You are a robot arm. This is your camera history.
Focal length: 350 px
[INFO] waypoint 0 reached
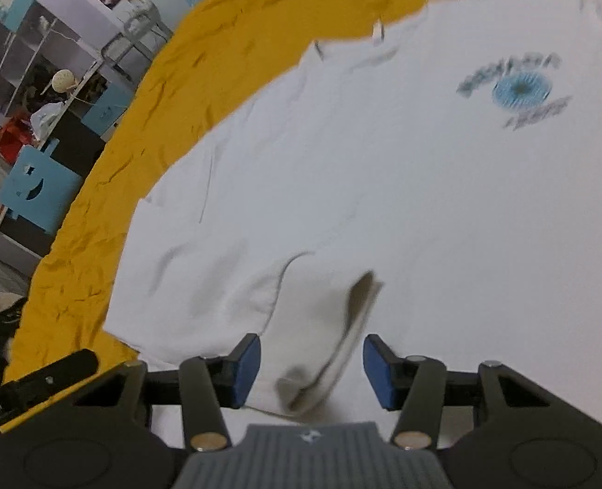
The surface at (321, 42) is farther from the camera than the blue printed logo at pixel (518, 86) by 20 cm.
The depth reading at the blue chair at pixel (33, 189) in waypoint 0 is 149 cm.
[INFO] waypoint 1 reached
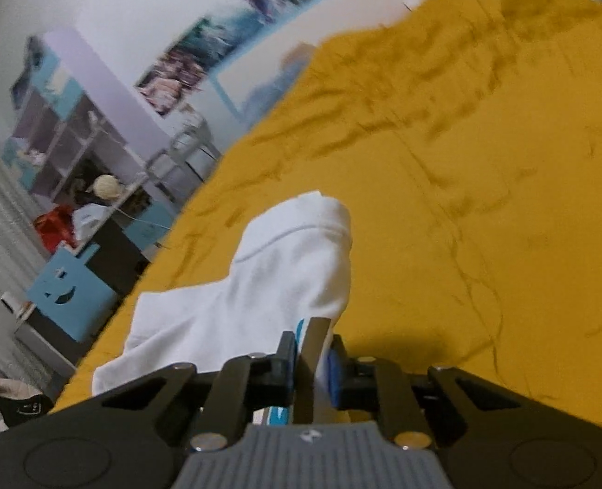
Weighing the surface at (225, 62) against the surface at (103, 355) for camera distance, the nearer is the surface at (103, 355).
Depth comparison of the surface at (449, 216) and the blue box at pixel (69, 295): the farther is the blue box at pixel (69, 295).
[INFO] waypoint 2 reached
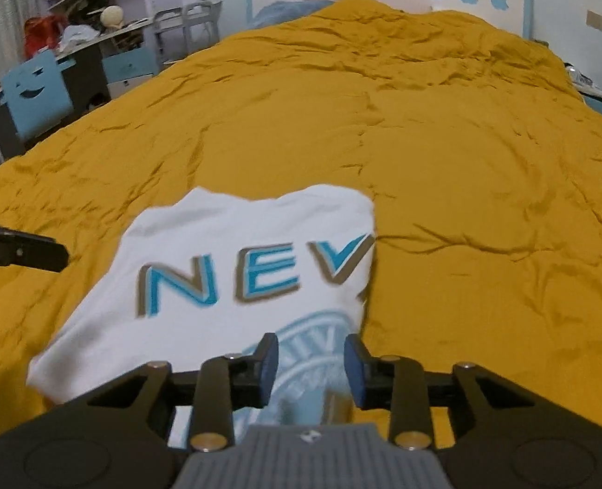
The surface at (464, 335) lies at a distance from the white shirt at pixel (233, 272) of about 21 cm.
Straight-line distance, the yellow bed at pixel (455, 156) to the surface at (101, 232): 53 cm.
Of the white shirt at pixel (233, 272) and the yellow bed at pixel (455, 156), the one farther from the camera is the yellow bed.
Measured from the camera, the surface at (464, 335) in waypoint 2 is 26 cm away.
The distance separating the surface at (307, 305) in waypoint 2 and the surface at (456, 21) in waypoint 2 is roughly 149 cm.
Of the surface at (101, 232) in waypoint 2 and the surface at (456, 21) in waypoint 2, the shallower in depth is the surface at (101, 232) in waypoint 2.
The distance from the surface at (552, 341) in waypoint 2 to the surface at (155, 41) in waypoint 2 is 214 cm.
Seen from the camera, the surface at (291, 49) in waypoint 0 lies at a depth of 51 cm.
